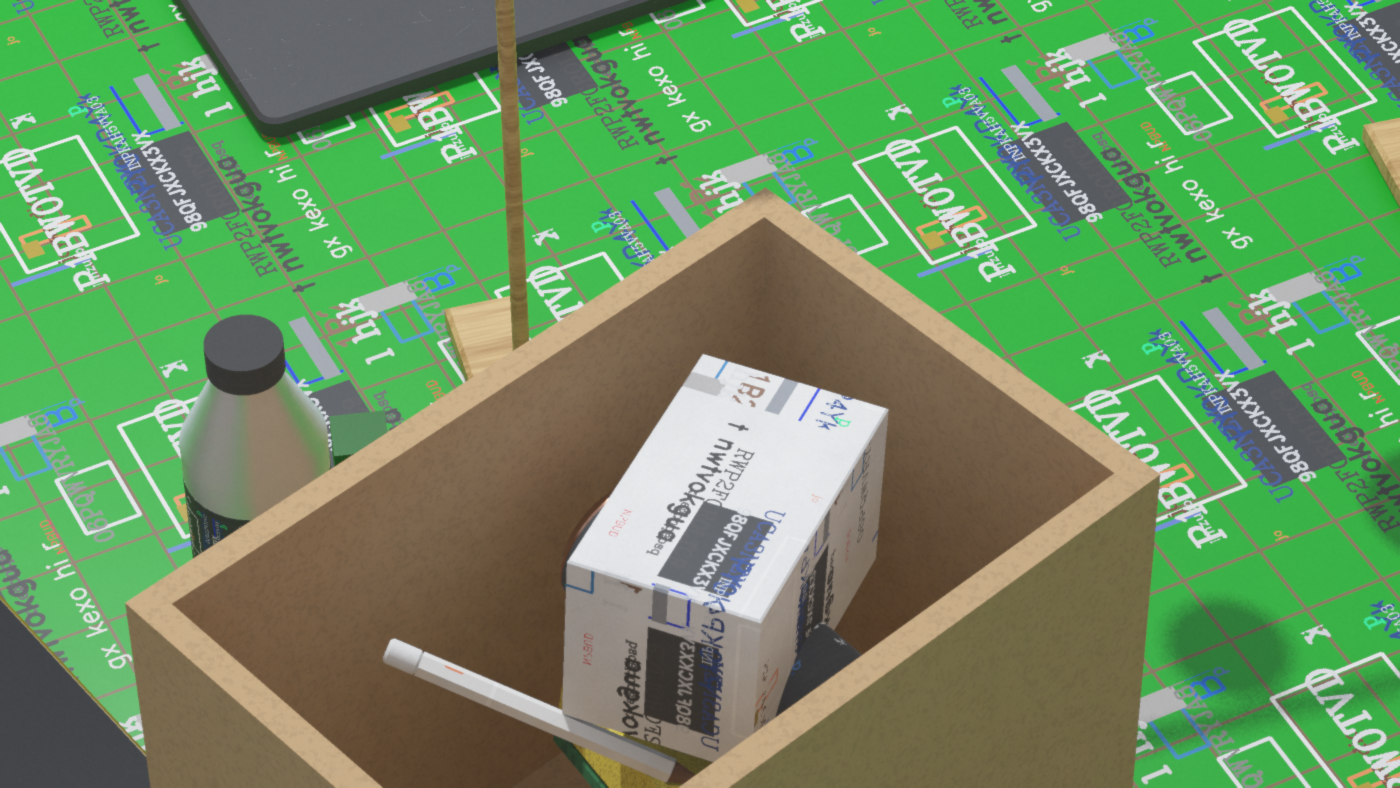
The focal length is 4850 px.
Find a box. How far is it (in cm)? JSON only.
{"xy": [721, 558], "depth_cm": 165.7}
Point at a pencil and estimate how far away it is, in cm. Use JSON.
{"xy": [535, 712], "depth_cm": 169.8}
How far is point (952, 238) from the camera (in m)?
2.088
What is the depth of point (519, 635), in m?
1.817
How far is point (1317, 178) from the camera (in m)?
2.113
